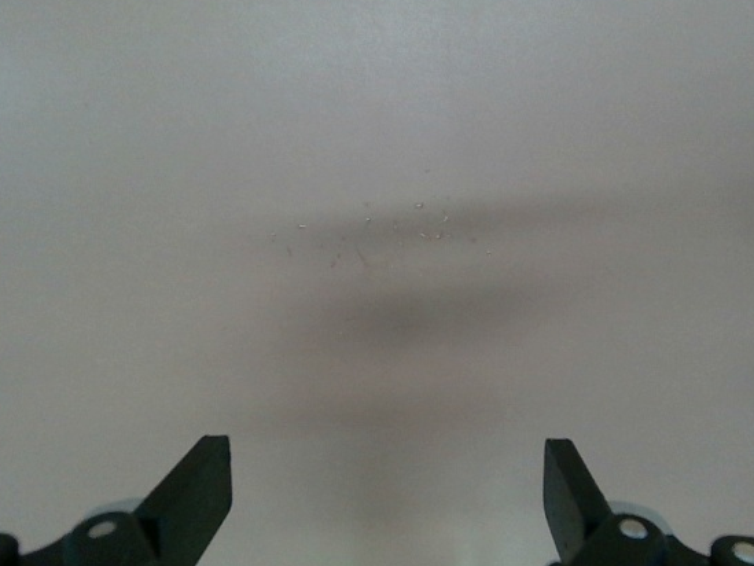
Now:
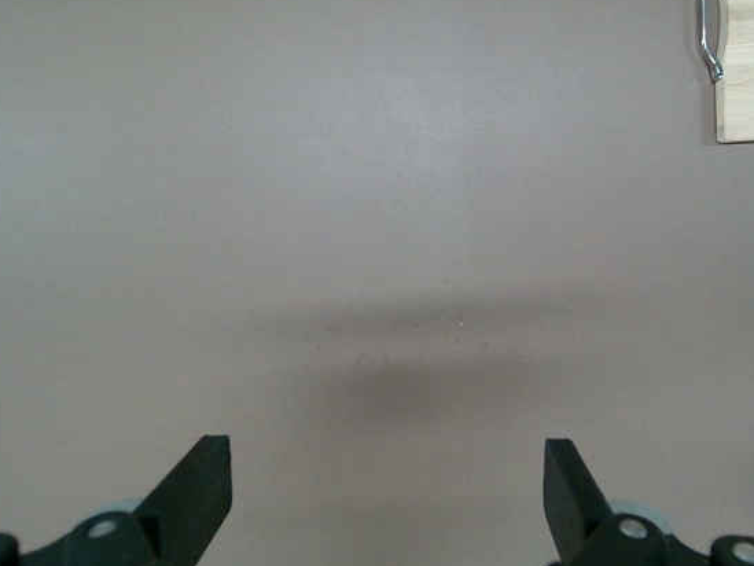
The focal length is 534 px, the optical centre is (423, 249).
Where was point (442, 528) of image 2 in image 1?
[434, 434]
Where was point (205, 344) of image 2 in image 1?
[162, 253]
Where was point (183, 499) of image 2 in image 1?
on the gripper
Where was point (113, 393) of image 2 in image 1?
[71, 310]
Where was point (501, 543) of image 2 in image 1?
[496, 446]
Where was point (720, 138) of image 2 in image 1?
out of view
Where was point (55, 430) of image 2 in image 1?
[16, 351]
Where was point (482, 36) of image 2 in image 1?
out of view
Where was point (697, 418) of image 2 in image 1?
[707, 313]
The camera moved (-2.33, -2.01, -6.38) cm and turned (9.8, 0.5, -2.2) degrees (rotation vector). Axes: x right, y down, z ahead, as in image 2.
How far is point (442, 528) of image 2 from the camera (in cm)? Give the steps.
Same point in image 1: (434, 434)
Lens distortion: small
Corrected for the turn = (434, 434) rotated by (-9.8, -0.5, 2.2) degrees = (420, 544)
Parallax in x = 420 - 442 = -22 px
Pixels from centre = 420 - 423 = -3 px
Depth = (focal length × move right - pixels from centre × move ahead) / parallax = (534 × (-2.33) - (-3) × (-6.38)) / (-22) = (-1244.22 - 19.14) / (-22) = -1263.36 / (-22) = 57.4 cm
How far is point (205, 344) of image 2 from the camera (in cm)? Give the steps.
Same point in image 1: (162, 253)
Lens distortion: small
Corrected for the turn = (162, 253) rotated by (-9.8, -0.5, 2.2) degrees = (151, 335)
Parallax in x = 151 - 205 = -54 px
Pixels from centre = 151 - 423 = -272 px
Depth = (focal length × move right - pixels from centre × move ahead) / parallax = (534 × (-2.33) - (-272) × (-6.38)) / (-54) = (-1244.22 - 1735.36) / (-54) = -2979.58 / (-54) = 55.2 cm
